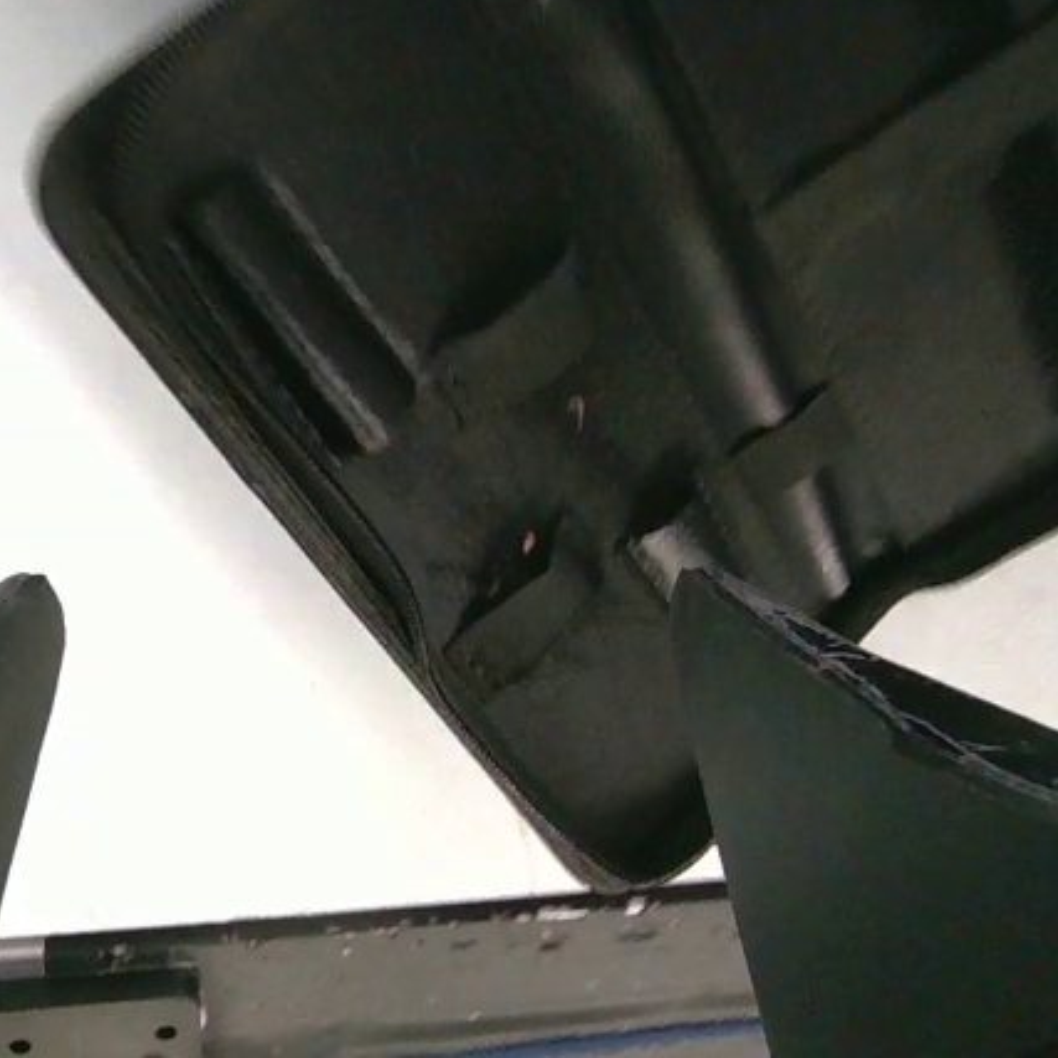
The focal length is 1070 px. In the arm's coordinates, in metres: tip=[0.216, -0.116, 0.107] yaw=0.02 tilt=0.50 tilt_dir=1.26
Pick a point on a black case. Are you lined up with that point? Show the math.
Black case: at (618, 229)
Where the gripper would land: (318, 462)
Error right in the image ≈ 0.070 m
Error up in the image ≈ 0.034 m
Image right, in the arm's axes = (cos(yaw), sin(yaw)) = (cos(0.02), sin(0.02)) = (1.000, 0.020)
Image up, in the arm's axes = (-sin(yaw), cos(yaw)) = (-0.020, 1.000)
Move = error right * image right + error up * image up = 0.070 * (1.000, 0.020) + 0.034 * (-0.020, 1.000) = (0.069, 0.035) m
Target = tip + move = (0.216, -0.116) + (0.069, 0.035) = (0.285, -0.081) m
Length of the move = sqrt(0.069^2 + 0.035^2) = 0.077 m
Lined up (within 0.02 m)? 0.077 >= 0.02, so no
